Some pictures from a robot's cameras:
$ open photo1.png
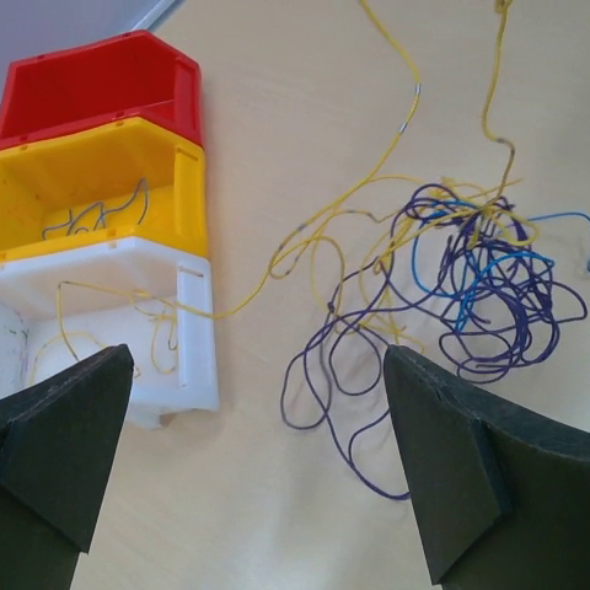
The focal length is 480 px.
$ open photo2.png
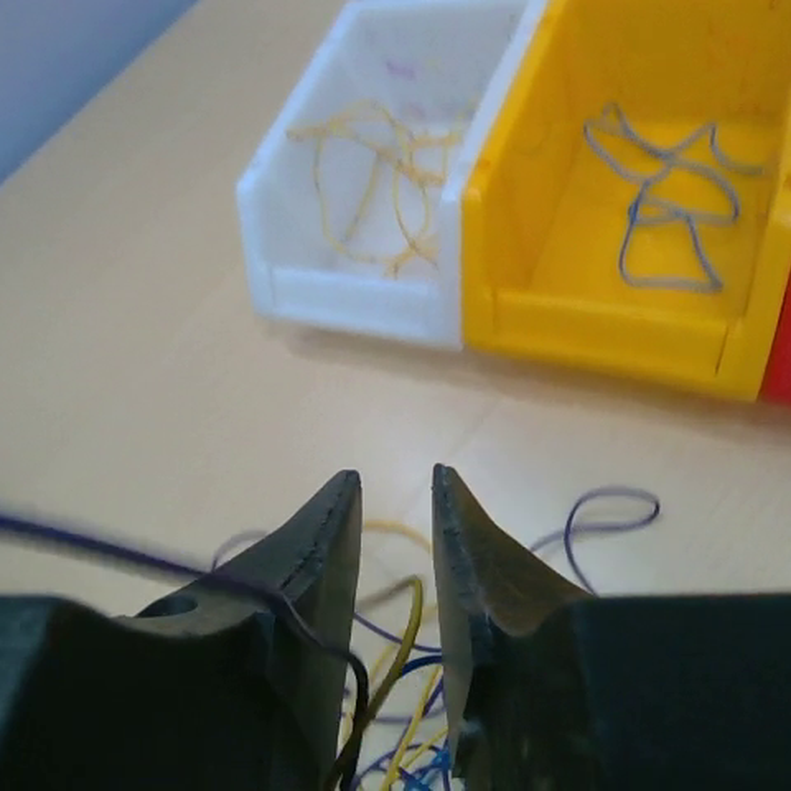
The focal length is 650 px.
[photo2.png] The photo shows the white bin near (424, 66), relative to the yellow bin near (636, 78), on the left.
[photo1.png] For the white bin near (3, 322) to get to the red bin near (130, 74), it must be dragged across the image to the right.
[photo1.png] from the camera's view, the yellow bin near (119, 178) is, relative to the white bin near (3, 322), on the right.
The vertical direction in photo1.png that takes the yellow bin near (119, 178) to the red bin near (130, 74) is up.
